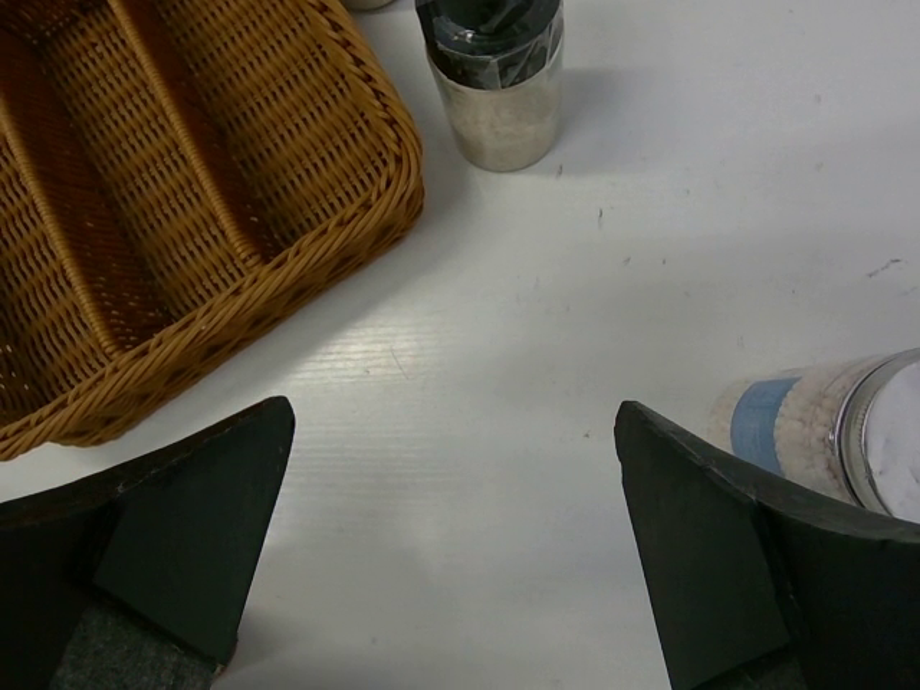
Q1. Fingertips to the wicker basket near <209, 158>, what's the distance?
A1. 0.233 meters

